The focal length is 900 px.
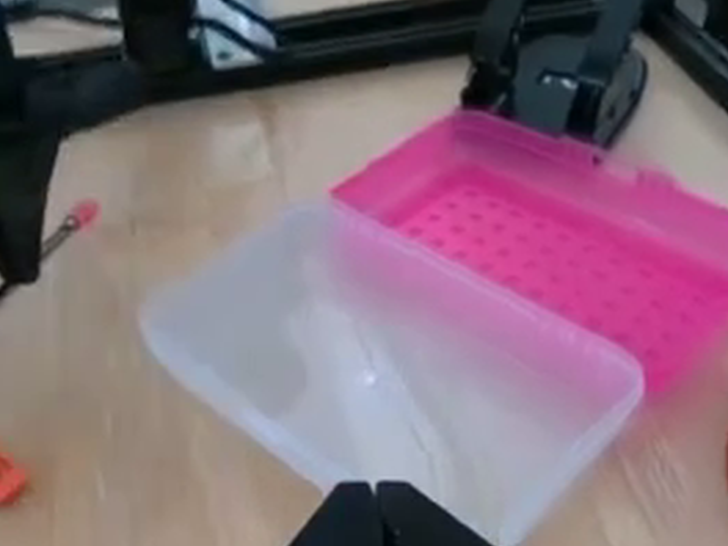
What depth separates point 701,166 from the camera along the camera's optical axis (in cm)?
57.4

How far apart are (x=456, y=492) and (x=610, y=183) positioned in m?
0.221

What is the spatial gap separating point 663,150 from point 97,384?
1.240 feet

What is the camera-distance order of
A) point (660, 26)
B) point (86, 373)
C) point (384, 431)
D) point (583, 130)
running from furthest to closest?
point (660, 26), point (583, 130), point (86, 373), point (384, 431)

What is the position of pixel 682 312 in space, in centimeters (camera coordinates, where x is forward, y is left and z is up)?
(46.6, -16.0, -2.2)

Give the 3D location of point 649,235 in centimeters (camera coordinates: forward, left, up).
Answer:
(51.0, -15.6, 1.9)

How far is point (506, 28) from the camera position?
23.25 inches

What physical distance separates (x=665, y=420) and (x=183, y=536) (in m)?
0.225

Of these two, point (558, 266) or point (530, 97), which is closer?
point (558, 266)

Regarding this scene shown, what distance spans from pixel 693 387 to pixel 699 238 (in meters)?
0.096

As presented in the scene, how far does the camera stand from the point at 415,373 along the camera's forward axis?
0.440m

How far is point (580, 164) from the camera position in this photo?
0.533m

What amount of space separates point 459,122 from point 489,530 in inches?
11.22

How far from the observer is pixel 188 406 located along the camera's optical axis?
17.01 inches

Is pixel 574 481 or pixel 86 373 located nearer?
pixel 574 481

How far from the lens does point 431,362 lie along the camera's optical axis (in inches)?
17.56

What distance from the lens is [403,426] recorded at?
1.364 ft

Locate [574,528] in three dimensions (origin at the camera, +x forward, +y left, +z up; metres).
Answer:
(0.373, -0.088, -0.107)

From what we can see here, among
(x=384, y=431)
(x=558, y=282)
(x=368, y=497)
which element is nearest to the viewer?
(x=368, y=497)

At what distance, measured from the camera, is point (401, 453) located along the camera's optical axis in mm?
403

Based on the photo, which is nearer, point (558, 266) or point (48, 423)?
point (48, 423)

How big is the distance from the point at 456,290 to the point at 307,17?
339 millimetres

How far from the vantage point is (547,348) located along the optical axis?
1.384 ft
